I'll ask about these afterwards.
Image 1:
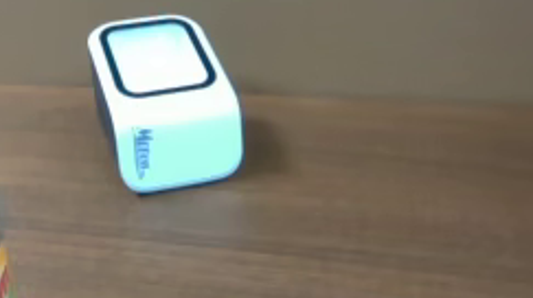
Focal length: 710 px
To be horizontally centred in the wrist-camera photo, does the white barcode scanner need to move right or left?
right

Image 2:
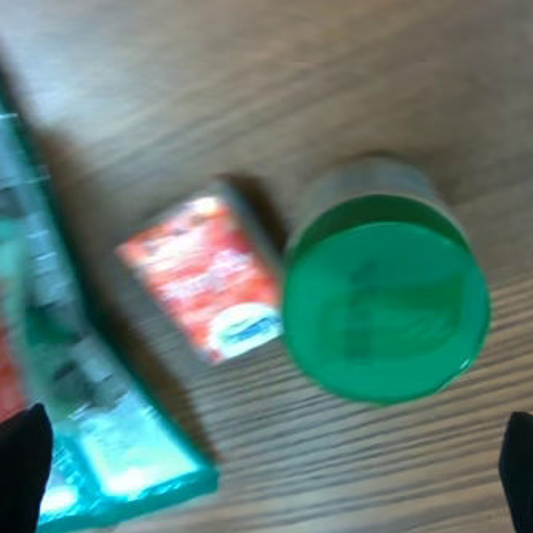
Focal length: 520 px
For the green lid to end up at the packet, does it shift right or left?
left

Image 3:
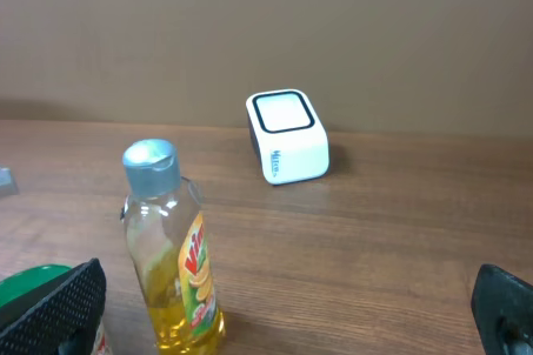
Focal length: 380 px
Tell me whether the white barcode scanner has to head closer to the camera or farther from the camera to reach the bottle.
closer

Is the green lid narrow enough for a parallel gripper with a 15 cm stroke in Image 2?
yep

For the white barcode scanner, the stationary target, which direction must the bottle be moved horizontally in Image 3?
right

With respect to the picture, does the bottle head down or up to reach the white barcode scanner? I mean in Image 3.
up

